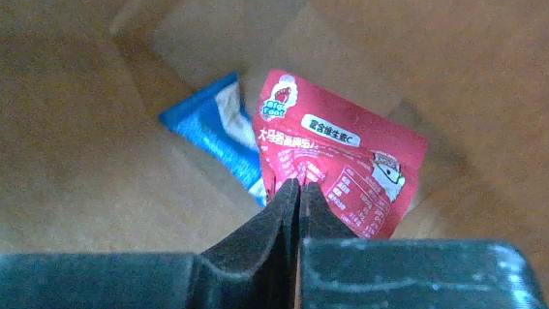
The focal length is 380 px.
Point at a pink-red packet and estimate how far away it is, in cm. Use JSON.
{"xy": [349, 160], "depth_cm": 16.6}
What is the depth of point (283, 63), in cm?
34.3
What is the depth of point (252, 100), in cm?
33.3
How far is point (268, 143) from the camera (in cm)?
16.7
